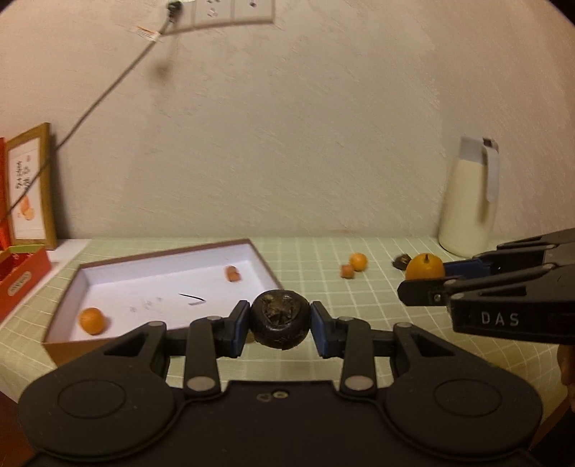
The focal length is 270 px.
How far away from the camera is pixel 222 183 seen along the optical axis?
57.3 cm

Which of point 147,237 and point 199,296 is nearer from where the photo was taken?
point 199,296

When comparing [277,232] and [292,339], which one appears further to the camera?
[277,232]

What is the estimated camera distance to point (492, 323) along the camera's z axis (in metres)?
0.095

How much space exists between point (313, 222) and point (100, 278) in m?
0.469

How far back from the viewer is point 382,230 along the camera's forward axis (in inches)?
24.58

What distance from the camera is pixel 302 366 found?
28.1cm

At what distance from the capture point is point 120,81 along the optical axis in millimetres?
456

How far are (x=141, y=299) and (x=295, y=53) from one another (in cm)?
55.2

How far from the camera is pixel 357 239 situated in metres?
0.597

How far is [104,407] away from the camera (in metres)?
0.043

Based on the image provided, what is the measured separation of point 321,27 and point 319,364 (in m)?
0.618

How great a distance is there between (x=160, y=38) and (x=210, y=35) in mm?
122

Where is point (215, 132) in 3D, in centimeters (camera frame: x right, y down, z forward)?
(-14.2, -23.5, 52.6)

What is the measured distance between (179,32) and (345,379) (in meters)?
0.661

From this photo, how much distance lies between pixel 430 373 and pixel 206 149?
1.890 feet

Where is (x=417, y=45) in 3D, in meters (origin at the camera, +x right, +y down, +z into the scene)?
(0.314, -0.457, 0.434)

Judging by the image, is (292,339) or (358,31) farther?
(358,31)

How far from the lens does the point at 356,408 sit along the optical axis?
0.052 m

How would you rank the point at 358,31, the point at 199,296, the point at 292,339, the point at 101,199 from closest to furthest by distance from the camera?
the point at 292,339 → the point at 199,296 → the point at 358,31 → the point at 101,199

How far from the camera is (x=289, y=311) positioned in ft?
0.446

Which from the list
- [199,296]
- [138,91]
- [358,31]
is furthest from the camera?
[138,91]

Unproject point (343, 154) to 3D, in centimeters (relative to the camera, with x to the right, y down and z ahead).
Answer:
(13.2, -19.2, 55.2)
